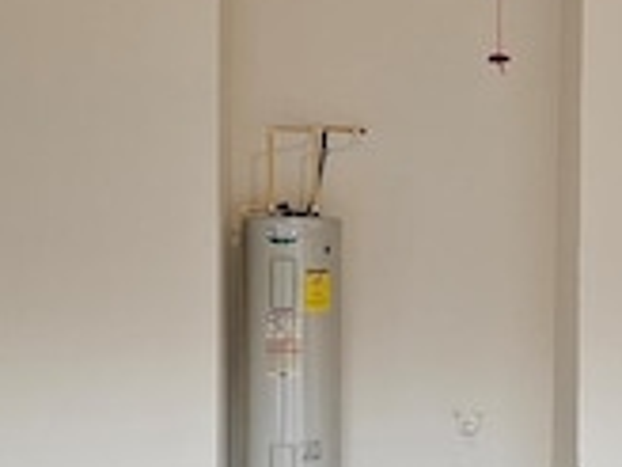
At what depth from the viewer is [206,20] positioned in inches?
241

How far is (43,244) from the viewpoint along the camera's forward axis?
6.16 meters

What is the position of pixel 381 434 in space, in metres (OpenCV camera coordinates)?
(0.34, 0.96, 6.63)

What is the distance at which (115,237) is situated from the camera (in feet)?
20.2

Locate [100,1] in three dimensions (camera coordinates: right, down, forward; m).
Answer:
(-0.87, -0.97, 6.16)

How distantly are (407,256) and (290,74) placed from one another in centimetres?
101

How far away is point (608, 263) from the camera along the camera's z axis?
5785 millimetres

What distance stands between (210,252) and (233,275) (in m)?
0.52

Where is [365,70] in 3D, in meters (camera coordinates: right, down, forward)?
(0.27, -0.76, 6.65)

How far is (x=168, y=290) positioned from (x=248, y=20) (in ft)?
4.60

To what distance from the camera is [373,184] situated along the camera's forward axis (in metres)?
6.65

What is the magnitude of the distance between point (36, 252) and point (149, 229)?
0.49m

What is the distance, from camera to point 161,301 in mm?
6133

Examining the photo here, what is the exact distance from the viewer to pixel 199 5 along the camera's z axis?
613 centimetres

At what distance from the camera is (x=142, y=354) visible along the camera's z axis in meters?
6.14

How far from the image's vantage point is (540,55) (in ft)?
21.7
